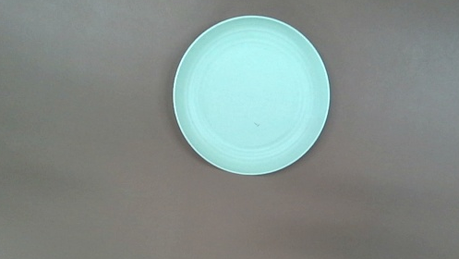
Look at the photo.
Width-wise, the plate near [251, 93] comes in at 22.4 centimetres.
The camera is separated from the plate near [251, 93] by 52.5 centimetres.
